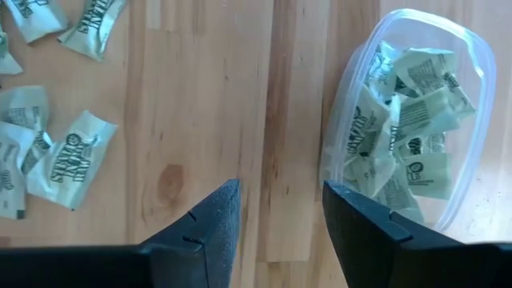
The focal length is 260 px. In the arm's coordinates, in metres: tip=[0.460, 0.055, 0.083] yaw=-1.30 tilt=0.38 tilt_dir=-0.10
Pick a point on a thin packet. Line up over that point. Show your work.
Thin packet: at (61, 175)
Going straight down, the gripper lands at: (257, 169)
Offset right in the image ≈ -0.127 m
Offset up in the image ≈ -0.001 m
Image right, in the arm's axes = (cos(yaw), sin(yaw)) = (cos(-1.30), sin(-1.30)) = (0.267, -0.964)
Image up, in the arm's axes = (-sin(yaw), cos(yaw)) = (0.964, 0.267)
Move = offset right × image right + offset up × image up = -0.127 × (0.267, -0.964) + (-0.001) × (0.964, 0.267) = (-0.035, 0.122) m
Goal = tip + move = (0.460, 0.055) + (-0.035, 0.122) = (0.425, 0.177) m
Distance to move = √((-0.035)² + 0.122²) = 0.127 m
Lined up to begin with (within 0.02 m)? 0.127 ≥ 0.02, so no
